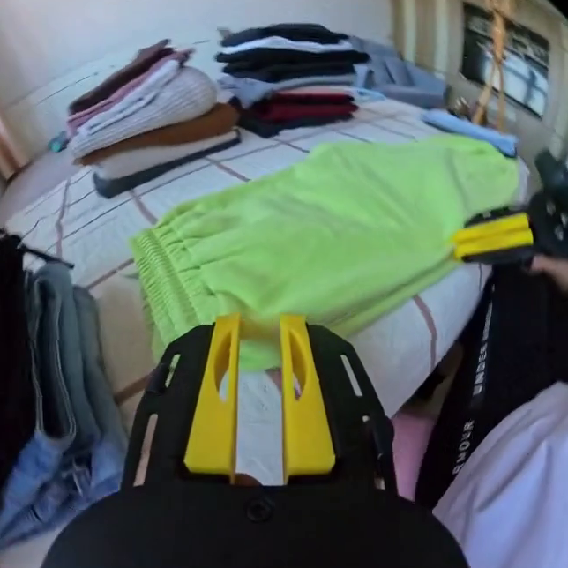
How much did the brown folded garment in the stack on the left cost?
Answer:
I can't tell its price from the photo.
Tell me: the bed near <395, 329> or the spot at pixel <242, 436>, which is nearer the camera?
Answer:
The spot at pixel <242, 436>.
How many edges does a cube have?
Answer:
A cube has 12 edges.
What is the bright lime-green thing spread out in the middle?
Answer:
It is a piece of clothing with a gathered, stretchy-looking edge.
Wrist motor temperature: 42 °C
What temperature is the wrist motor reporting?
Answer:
The wrist motor is reporting 42 °C.
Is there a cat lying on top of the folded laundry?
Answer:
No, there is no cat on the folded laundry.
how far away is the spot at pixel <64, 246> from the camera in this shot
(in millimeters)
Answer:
443 mm.
